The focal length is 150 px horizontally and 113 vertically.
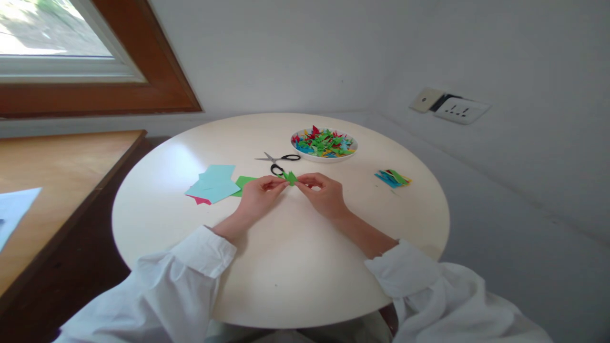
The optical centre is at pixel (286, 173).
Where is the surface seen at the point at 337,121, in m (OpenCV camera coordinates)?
(0.217, -0.297, 0.654)

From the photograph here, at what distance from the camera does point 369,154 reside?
17.90 inches

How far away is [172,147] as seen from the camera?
0.47m

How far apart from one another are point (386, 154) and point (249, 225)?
18.11 inches

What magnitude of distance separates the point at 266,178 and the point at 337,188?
0.13 m

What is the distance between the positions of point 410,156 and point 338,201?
1.210 ft

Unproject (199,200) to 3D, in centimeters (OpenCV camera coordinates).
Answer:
(-18.6, 7.8, 32.4)

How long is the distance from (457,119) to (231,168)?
736mm

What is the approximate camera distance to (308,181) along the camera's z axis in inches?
11.49

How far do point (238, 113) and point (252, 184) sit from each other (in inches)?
27.15

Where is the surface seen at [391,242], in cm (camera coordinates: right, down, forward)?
(15.5, 13.7, 22.7)

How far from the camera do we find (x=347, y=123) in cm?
63.6

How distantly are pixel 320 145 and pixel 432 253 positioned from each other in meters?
0.35

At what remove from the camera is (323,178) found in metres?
0.26

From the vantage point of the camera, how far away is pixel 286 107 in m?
0.76

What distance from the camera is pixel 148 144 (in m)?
0.62

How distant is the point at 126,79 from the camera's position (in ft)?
1.70

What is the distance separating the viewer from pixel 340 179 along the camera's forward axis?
387mm
